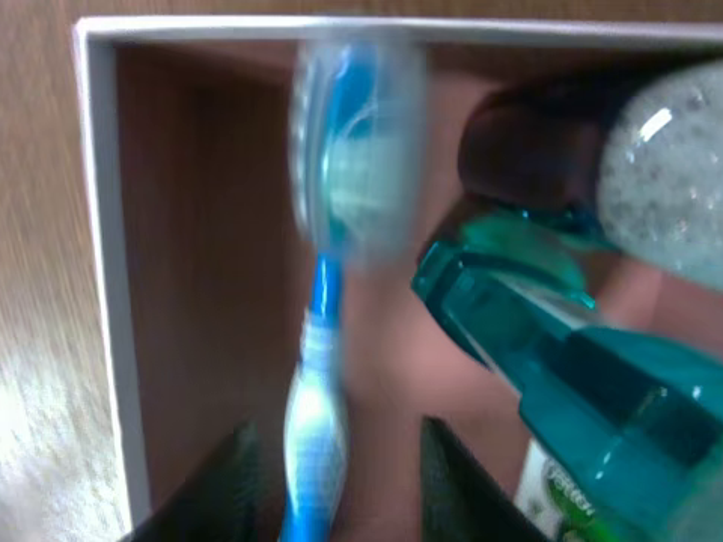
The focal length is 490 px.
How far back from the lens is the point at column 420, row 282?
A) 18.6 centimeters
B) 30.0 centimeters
A

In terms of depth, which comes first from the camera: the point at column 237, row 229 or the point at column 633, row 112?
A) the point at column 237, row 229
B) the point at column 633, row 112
B

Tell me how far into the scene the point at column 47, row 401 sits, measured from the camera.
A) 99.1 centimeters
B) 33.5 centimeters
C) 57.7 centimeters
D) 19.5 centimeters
D

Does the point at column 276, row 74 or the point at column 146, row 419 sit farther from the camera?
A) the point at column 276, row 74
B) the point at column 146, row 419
A

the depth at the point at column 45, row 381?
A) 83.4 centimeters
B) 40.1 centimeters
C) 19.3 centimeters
C

